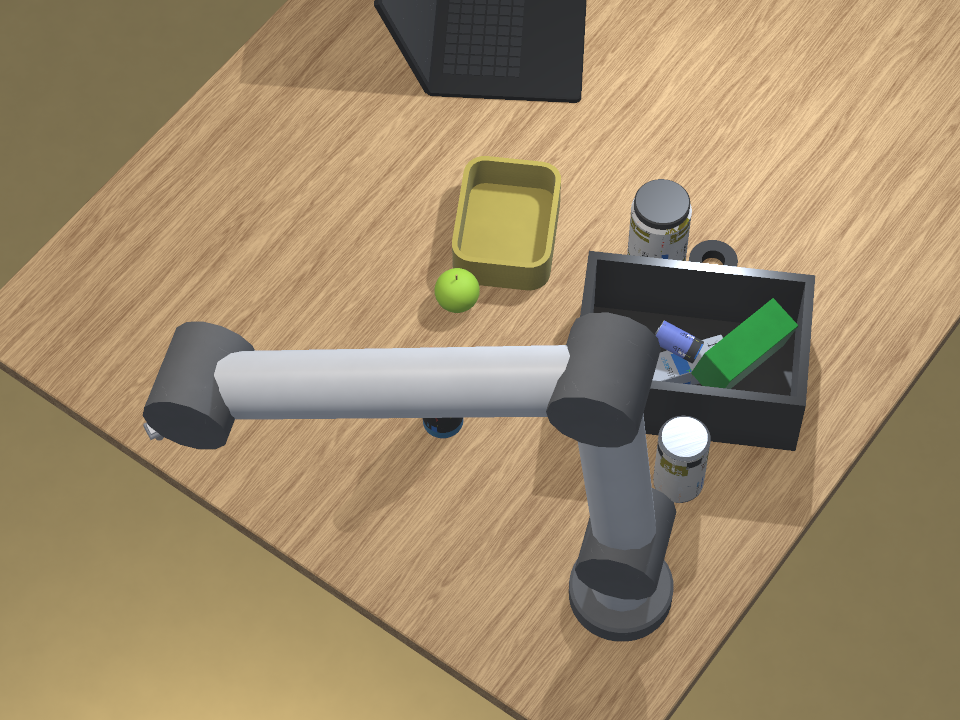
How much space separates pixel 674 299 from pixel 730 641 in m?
0.771

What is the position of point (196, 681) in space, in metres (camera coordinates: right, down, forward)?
(-0.448, 0.507, 3.572)

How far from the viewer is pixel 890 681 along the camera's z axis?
3561mm

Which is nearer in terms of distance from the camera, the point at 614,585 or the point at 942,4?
the point at 614,585

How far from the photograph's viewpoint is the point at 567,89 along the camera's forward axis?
3278mm

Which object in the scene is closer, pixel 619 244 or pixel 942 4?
pixel 619 244

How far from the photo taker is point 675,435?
2856mm

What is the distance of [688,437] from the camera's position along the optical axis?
285.5 centimetres

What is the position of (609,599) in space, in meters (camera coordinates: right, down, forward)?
(0.161, 0.297, 2.806)

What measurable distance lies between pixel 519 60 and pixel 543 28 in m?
0.070

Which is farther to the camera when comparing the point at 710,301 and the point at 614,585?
the point at 710,301

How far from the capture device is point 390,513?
2.940 m

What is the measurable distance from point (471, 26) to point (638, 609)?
976mm

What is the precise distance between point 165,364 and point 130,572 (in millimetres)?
1202

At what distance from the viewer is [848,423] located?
3003mm

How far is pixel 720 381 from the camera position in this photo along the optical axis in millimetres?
2935

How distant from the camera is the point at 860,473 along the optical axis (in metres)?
3.752
